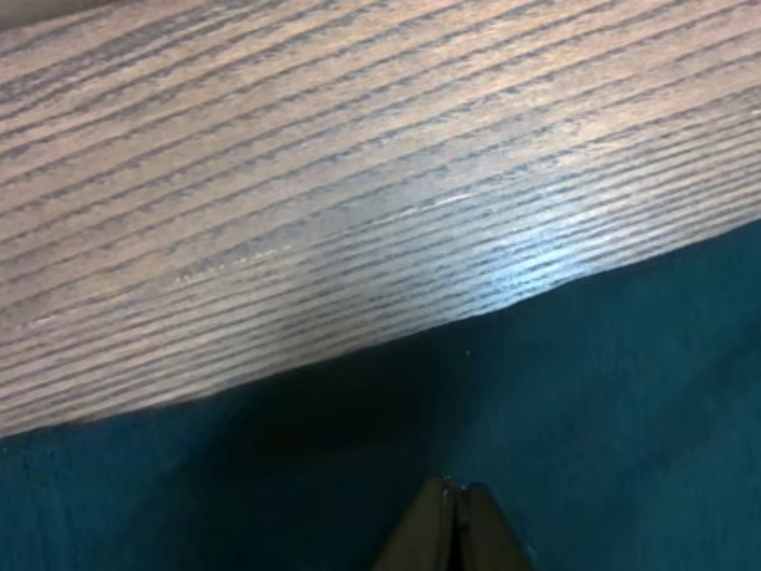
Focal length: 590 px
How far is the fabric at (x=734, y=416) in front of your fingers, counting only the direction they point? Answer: 6 cm.
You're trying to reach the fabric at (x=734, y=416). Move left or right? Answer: Right.
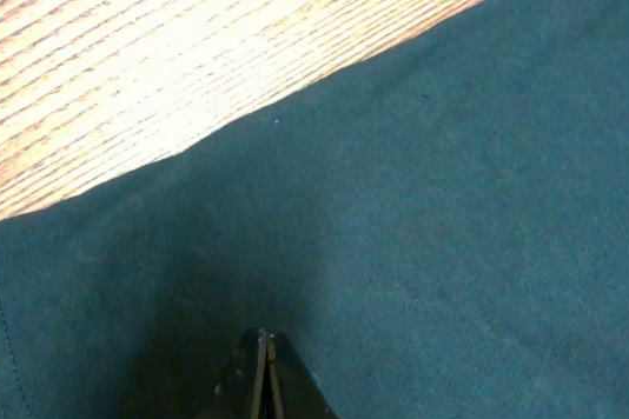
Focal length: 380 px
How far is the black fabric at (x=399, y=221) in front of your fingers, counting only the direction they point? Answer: 5 cm.
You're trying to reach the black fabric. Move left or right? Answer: Right.
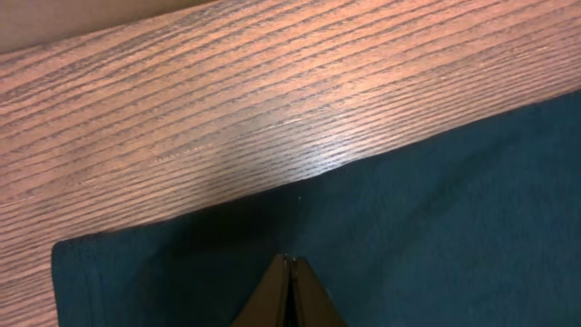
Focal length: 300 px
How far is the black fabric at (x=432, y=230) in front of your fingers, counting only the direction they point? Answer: 5 cm.
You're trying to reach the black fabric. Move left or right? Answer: Right.
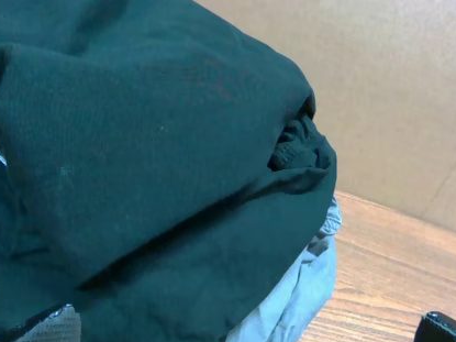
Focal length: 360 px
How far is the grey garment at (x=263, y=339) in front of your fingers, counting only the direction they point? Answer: 8 cm.
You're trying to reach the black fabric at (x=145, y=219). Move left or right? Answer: Left.
